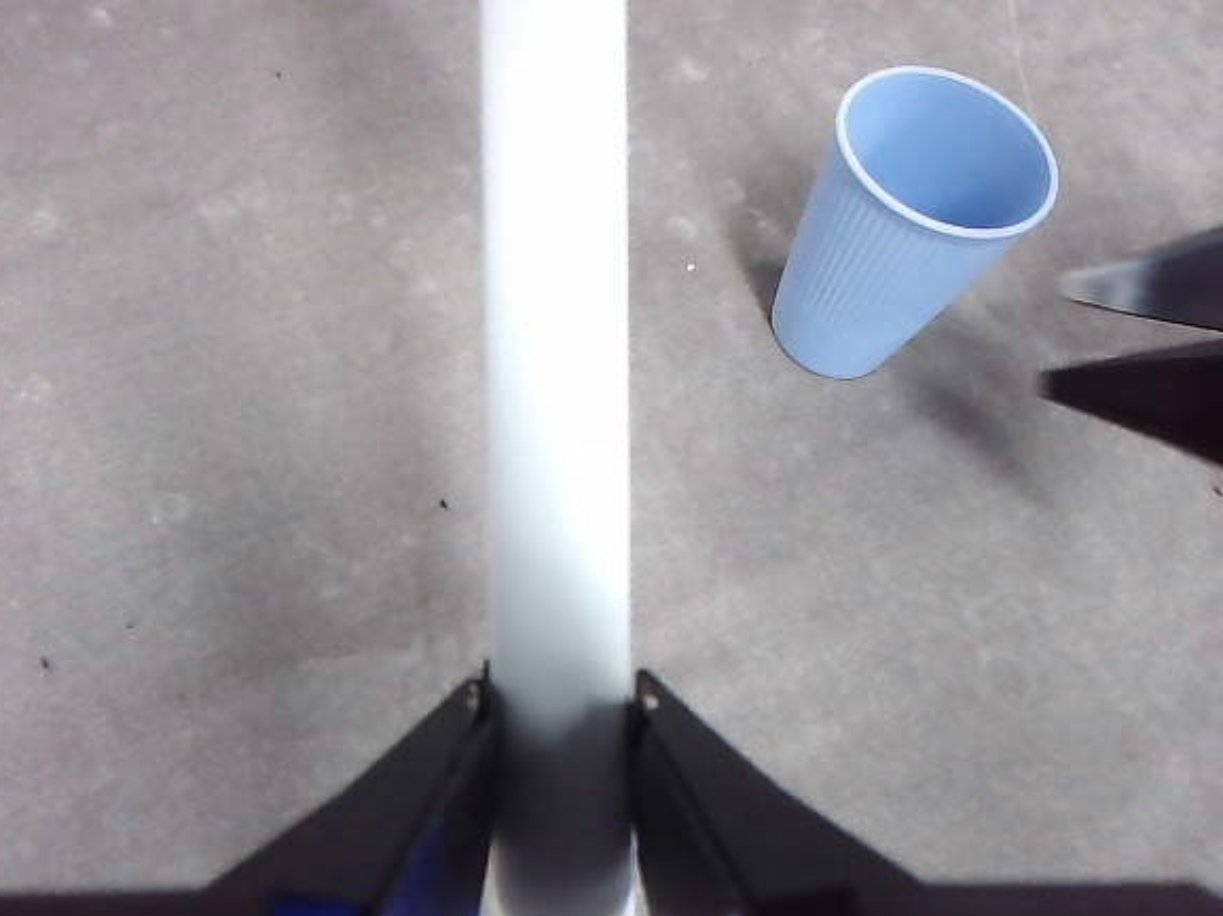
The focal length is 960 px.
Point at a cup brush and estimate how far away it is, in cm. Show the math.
Pixel: (553, 383)
Opposite edges: (487, 508), (629, 506)
Span in pixels = sqrt((629 - 487)**2 + (508 - 506)**2) = 142 px
Physical span ~ 1.7 cm
Depth = focal length * physical span / span in pixels = 960 * 1.7 / 142 = 11.5 cm
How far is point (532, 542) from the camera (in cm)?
11.5
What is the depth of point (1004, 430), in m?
0.435
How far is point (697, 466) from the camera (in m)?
0.403
